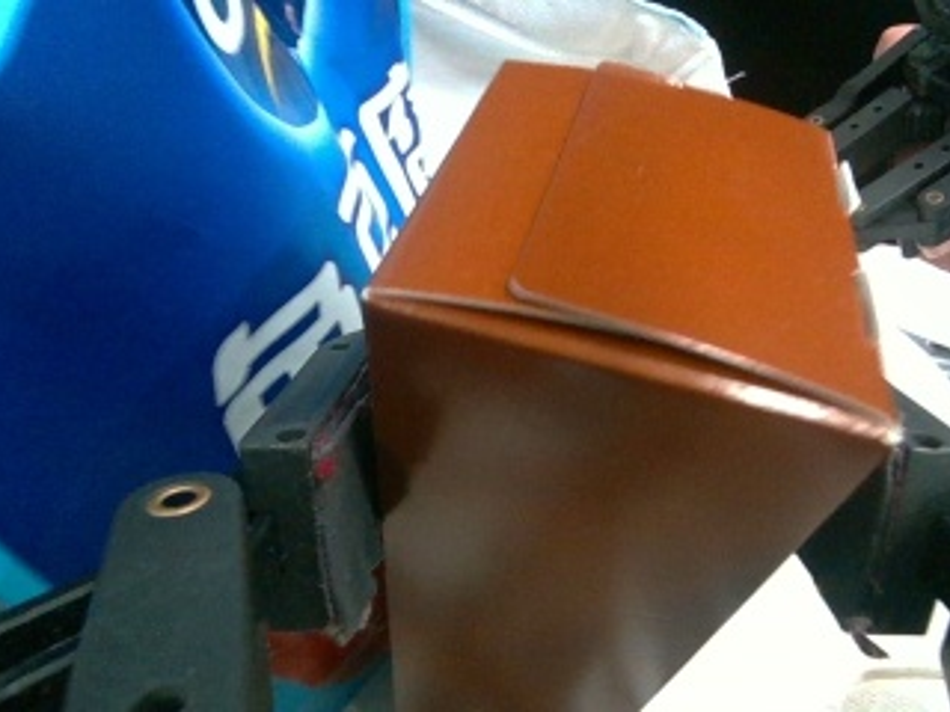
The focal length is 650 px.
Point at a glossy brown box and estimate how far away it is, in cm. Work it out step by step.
Position in the image: (633, 401)
Opposite edges: (375, 402), (878, 362)
Size in pixels = √((878 − 375)² + (402 − 362)²) = 505 px
Physical size ≈ 5.2 cm
Distance = focal length × physical size ÷ size in pixels = 650 × 5.2 ÷ 505 = 6.7 cm
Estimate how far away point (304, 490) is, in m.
0.071
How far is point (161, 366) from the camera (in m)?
0.087
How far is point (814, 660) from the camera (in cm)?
22.0
